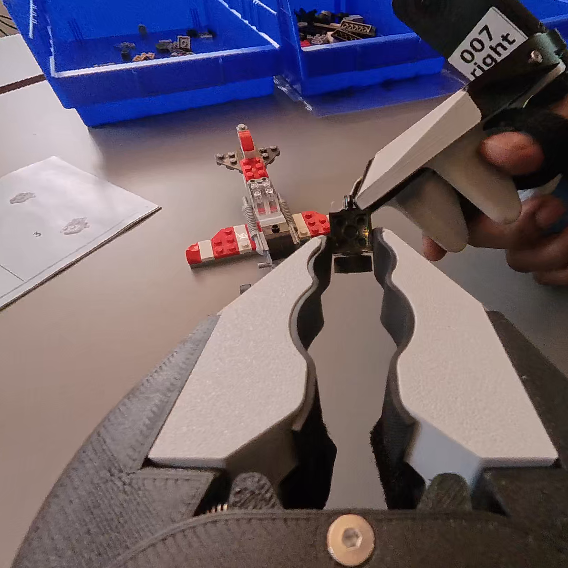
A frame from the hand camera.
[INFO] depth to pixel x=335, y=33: 50.8 cm
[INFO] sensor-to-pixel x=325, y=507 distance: 15.9 cm
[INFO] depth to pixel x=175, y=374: 8.5 cm
